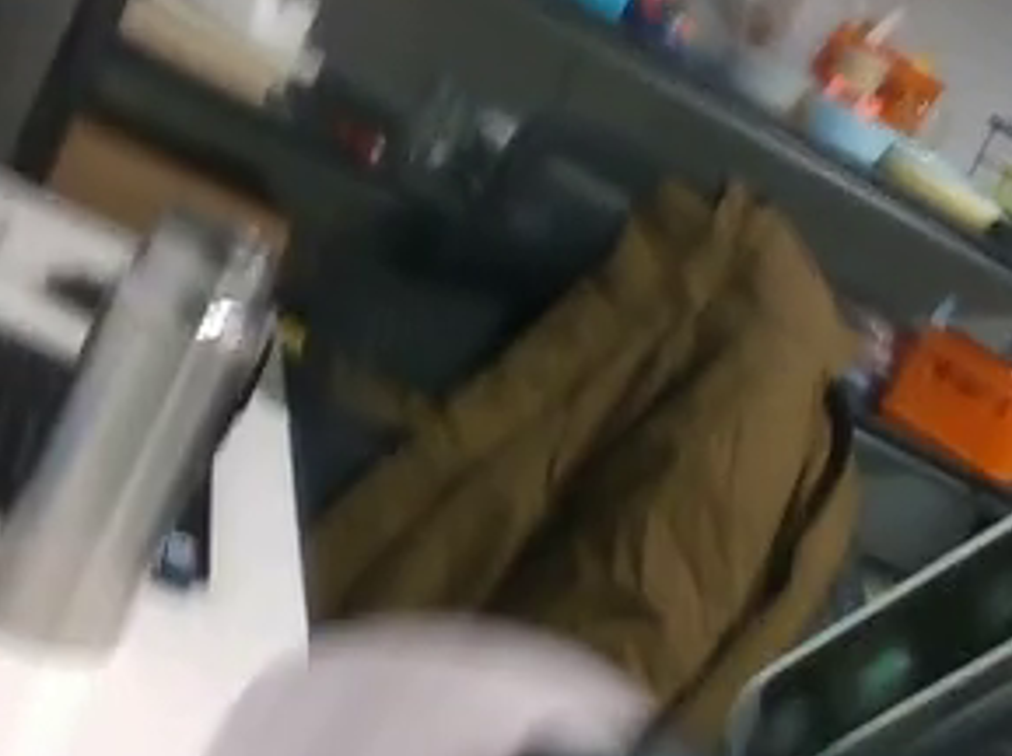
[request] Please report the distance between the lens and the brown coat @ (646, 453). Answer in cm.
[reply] The camera is 182.0 centimetres from the brown coat @ (646, 453).
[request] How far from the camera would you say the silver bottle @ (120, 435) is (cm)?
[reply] Roughly 113.0 centimetres.
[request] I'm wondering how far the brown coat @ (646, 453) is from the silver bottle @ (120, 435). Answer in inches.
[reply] It's about 28.6 inches.
